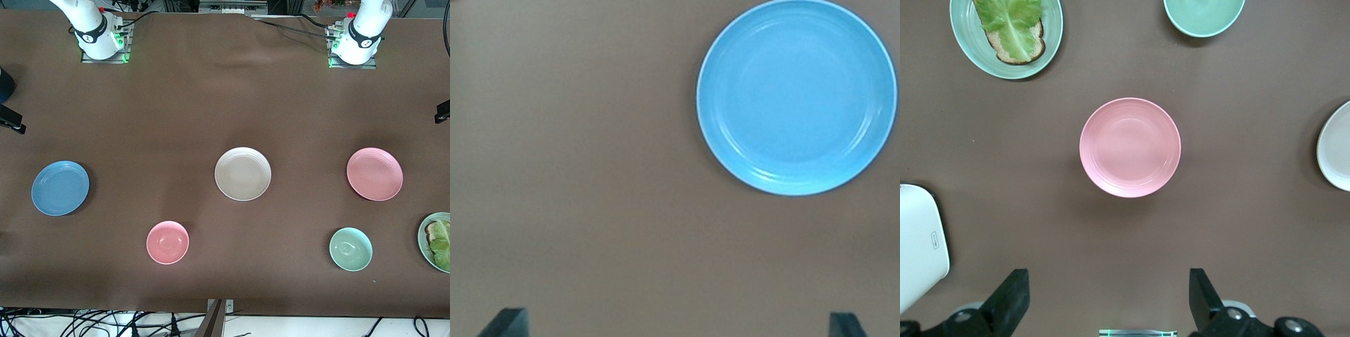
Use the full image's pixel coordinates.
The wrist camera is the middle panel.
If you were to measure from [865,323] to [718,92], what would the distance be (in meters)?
0.303

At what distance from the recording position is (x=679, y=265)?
57.7 centimetres

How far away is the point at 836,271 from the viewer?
55.4 cm

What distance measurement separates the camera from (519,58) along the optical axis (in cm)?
55.3

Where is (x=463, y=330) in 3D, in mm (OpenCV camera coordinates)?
(-247, 191, 632)

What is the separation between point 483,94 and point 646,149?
0.186 metres

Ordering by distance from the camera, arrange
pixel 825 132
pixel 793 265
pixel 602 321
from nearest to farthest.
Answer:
pixel 825 132 → pixel 793 265 → pixel 602 321

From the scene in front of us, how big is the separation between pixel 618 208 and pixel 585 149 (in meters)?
0.074

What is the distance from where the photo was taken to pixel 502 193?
58.8 cm

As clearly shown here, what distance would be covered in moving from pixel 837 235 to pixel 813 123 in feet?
0.412

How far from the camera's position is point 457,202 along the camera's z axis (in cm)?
59.8

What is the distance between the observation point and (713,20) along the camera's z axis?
51.6 centimetres

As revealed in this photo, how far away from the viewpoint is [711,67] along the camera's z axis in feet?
1.695

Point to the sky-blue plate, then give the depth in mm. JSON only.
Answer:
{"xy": [797, 96], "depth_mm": 518}

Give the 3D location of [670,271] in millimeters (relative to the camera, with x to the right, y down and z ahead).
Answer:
(-3, 115, 580)

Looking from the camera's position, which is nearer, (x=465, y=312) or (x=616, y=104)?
(x=616, y=104)

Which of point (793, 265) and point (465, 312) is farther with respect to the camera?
point (465, 312)

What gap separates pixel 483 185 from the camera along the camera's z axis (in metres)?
0.589
